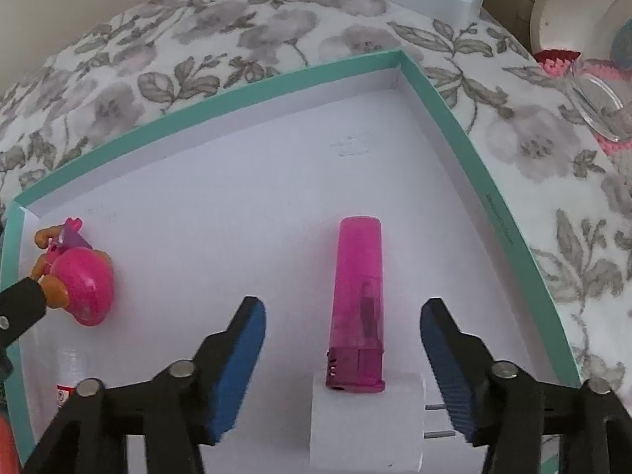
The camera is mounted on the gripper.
The true width of the pink lighter is 19 millimeters.
From where the picture was taken, the pink lighter is about 121 millimeters away.
